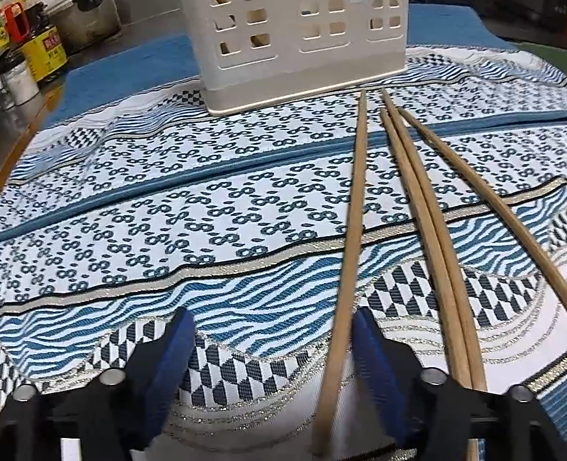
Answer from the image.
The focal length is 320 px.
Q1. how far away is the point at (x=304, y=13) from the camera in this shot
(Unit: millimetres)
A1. 192

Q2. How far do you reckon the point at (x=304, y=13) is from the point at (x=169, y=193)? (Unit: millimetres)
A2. 158

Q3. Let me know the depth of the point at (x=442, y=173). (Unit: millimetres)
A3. 176

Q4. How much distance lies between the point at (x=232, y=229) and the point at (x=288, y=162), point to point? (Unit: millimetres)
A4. 58

